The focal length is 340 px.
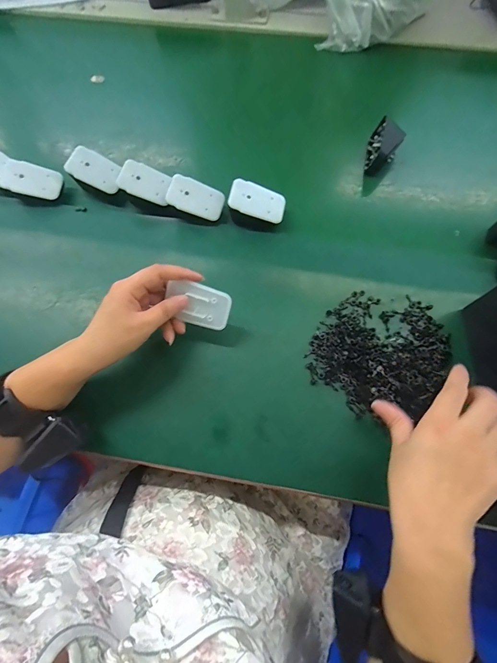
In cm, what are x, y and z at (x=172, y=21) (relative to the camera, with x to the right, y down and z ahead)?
(-12.8, -52.4, 56.7)

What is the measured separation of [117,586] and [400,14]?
74.0 centimetres

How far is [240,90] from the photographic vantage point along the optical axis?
2.366 feet

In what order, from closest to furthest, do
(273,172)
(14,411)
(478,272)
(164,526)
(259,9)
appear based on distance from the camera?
(14,411) < (164,526) < (478,272) < (259,9) < (273,172)

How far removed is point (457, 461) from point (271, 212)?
320 mm

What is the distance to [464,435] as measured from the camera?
258 mm

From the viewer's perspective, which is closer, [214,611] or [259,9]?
[214,611]

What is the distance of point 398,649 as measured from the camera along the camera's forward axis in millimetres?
242

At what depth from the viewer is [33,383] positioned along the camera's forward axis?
30.3 centimetres

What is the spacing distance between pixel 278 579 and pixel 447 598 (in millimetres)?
173

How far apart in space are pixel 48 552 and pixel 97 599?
5.3cm

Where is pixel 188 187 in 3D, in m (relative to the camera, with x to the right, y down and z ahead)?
(-0.074, -0.179, 0.418)

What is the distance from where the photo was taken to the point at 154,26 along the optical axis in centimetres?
57.1

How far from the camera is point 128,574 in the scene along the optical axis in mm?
241

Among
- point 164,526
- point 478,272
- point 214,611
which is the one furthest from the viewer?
point 478,272

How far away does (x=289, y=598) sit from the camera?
1.136 ft

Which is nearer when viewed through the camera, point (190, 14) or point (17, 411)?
point (17, 411)

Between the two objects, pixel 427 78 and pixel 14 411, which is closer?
pixel 14 411

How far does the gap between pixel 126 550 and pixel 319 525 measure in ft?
0.92

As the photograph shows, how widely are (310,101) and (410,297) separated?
22.26 inches

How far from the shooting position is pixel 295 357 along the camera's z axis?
0.38m

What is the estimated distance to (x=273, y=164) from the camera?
2.826 ft

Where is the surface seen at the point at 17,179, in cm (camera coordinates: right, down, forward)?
(-29.8, -19.5, 43.1)
